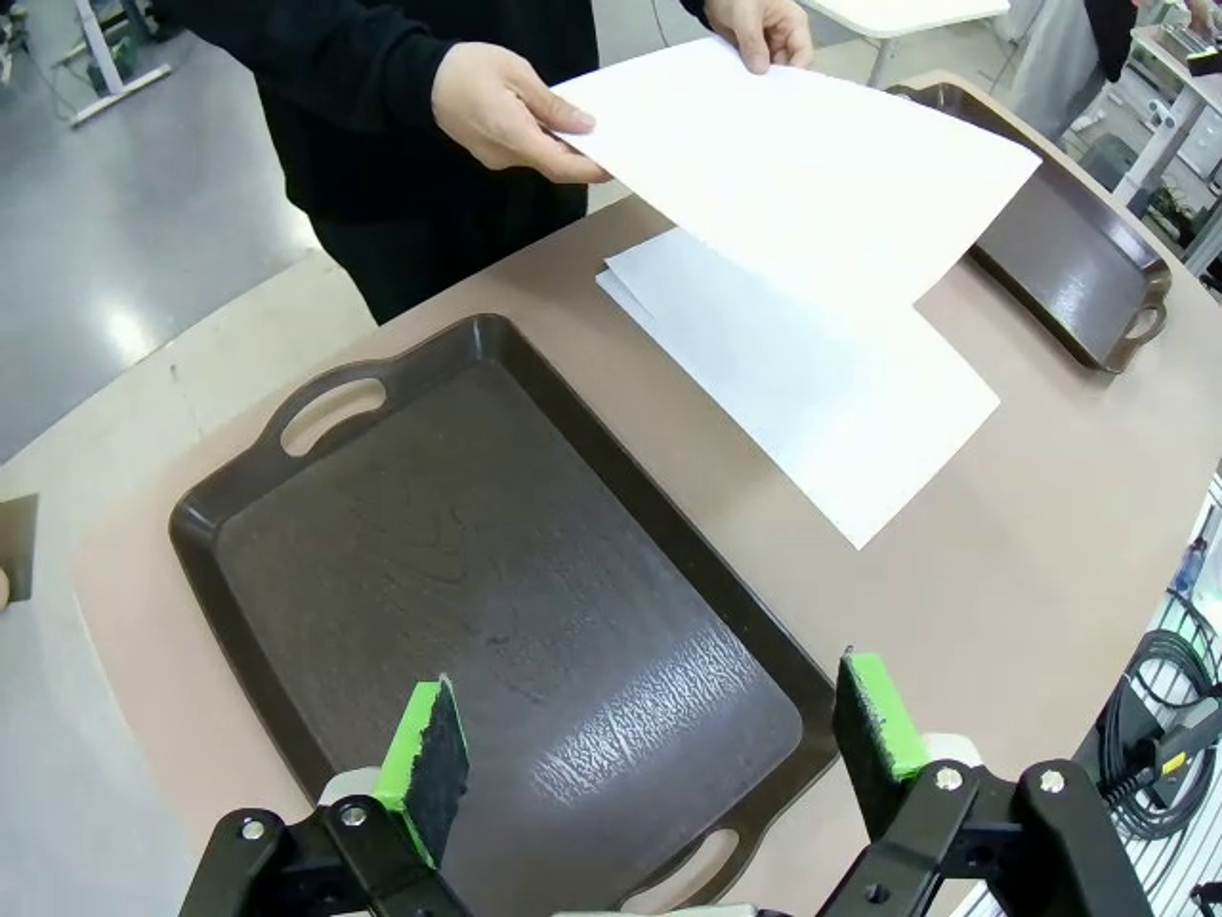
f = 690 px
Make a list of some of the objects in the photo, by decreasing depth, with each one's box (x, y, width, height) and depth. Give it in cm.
brown tray: [892, 84, 278, 290], 61.4 cm
coiled black cable: [1100, 615, 118, 226], 50.9 cm
brown tray: [170, 317, 664, 600], 45.2 cm

